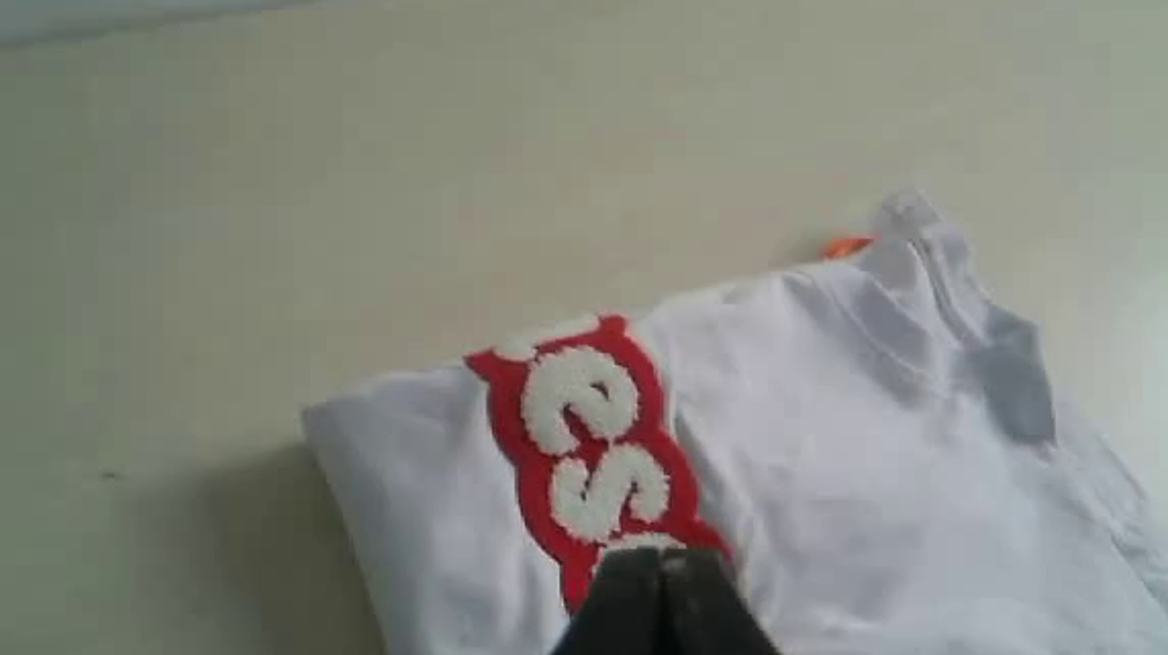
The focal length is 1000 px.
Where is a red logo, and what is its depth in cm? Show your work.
Position in the image: (595, 454)
Edges: (518, 484), (668, 426)
Apparent size = sqrt((668 - 518)^2 + (484 - 426)^2) = 161 px
True size ≈ 6.3 cm
Distance from the camera = focal length * true size / apparent size = 1000 * 6.3 / 161 = 39.1 cm
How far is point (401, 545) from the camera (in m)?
0.34
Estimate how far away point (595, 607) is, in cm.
10.0
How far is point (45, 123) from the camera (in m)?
0.45
